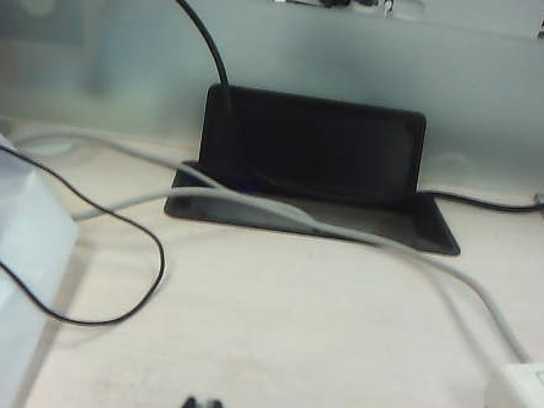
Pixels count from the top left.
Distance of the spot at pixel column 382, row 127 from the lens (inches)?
22.3 inches

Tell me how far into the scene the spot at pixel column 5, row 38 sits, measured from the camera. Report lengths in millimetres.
551 millimetres

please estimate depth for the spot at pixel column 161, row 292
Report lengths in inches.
15.4 inches

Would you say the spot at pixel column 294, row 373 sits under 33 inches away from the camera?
yes

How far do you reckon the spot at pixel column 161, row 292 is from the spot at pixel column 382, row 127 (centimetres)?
29.4 centimetres

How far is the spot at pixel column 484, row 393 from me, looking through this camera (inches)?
13.3 inches

